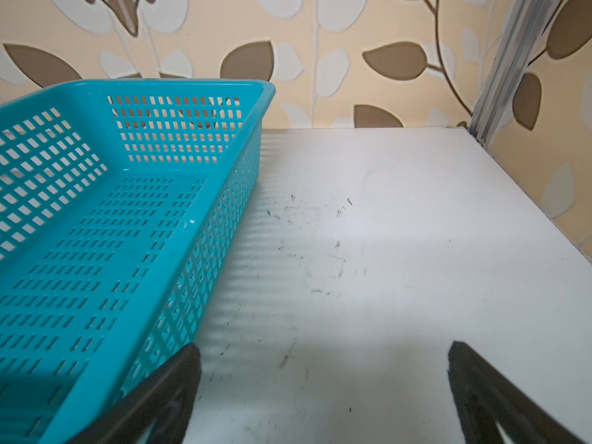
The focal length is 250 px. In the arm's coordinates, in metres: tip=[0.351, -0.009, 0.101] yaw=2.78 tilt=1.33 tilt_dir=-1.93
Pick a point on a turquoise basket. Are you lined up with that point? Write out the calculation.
Turquoise basket: pixel (109, 173)
Where the gripper would land if lowered vertically: (320, 422)
Gap right in the image ≈ -0.280 m
Gap up in the image ≈ 0.247 m
Image right, in the arm's axes = (cos(yaw), sin(yaw)) = (cos(2.78), sin(2.78)) = (-0.935, 0.354)
Image up, in the arm's axes = (-sin(yaw), cos(yaw)) = (-0.354, -0.935)
Move = gap right × image right + gap up × image up = -0.280 × (-0.935, 0.354) + 0.247 × (-0.354, -0.935) = (0.174, -0.330) m
Goal = tip + move = (0.351, -0.009) + (0.174, -0.330) = (0.525, -0.339) m
Distance to move = √(0.174² + (-0.330)²) = 0.373 m
Lined up (within 0.02 m)? 0.373 ≥ 0.02, so no
